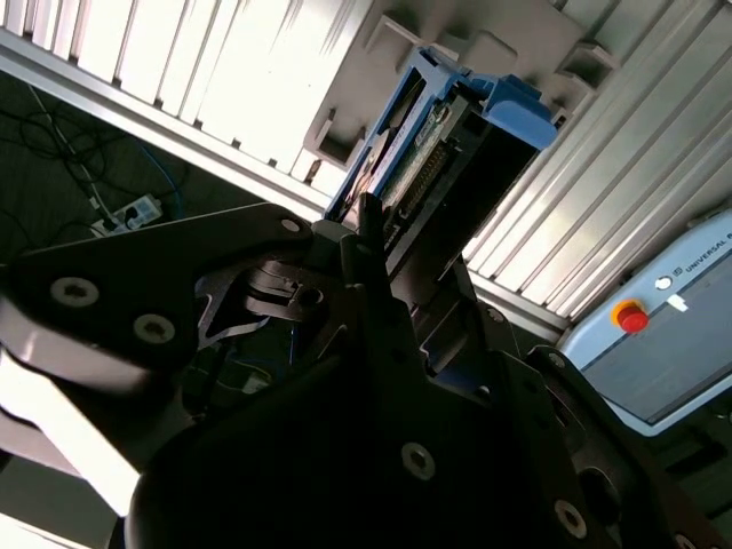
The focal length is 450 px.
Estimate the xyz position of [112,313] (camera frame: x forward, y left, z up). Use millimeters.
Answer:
(70, 39, -6)

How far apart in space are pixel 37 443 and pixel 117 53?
1.417ft

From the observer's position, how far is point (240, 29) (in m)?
0.40

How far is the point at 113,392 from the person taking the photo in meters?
0.07

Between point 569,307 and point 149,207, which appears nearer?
point 569,307

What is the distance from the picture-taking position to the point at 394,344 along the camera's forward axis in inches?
3.58

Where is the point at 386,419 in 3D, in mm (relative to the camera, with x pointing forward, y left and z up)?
(74, -4, -24)

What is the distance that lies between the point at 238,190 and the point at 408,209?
51.71 inches

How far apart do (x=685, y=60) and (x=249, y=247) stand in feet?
1.58

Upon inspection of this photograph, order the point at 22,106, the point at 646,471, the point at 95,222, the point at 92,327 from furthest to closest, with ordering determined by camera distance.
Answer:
the point at 95,222 → the point at 22,106 → the point at 646,471 → the point at 92,327

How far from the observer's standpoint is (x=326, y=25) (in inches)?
15.54

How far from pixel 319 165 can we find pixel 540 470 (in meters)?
0.42

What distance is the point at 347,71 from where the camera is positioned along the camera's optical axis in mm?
409

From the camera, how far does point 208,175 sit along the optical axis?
1.33 meters

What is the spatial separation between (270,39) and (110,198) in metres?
1.18

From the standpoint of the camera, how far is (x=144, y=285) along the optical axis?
3.06 inches

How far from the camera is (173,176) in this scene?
133.5 cm

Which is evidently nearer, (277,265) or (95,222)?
(277,265)

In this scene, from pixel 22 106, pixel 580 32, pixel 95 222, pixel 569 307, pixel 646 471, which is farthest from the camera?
pixel 95 222

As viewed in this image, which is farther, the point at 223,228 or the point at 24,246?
the point at 24,246

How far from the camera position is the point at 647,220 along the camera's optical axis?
491mm

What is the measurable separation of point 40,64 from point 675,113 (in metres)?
0.60

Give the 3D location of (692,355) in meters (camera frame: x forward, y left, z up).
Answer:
(0.551, -0.404, -0.102)
